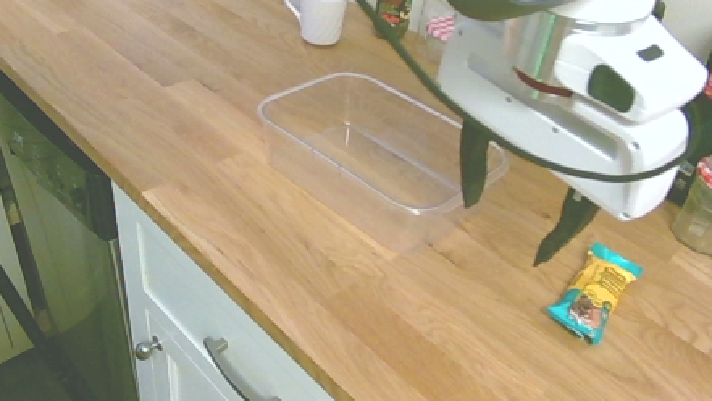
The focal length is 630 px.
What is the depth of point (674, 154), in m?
0.400
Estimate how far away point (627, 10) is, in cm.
37.6
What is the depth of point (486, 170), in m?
0.557
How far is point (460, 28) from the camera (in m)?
0.491
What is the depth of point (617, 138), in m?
0.412
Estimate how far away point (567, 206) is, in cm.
47.3
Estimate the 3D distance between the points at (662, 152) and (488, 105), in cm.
13.9
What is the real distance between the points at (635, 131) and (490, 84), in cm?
12.6
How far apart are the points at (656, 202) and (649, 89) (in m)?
0.090
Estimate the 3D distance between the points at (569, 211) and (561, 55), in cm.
13.1
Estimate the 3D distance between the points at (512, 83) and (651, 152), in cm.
11.8
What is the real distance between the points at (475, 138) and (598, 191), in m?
0.123
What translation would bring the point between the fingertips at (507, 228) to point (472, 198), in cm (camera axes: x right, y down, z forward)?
-2.7, -2.7, 1.6
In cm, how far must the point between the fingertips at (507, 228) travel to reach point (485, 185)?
4.5
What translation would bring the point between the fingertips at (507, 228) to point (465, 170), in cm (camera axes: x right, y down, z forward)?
-3.6, -5.1, 0.3
